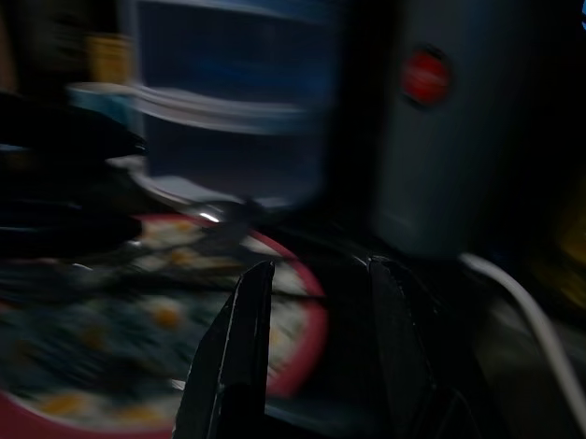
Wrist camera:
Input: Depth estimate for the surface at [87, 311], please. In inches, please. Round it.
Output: about 9 inches
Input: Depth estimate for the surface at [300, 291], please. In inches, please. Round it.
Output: about 10 inches
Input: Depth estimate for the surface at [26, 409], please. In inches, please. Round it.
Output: about 7 inches
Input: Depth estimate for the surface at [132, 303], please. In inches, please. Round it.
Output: about 9 inches
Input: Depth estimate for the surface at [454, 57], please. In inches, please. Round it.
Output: about 11 inches
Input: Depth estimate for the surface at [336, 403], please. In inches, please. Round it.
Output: about 8 inches
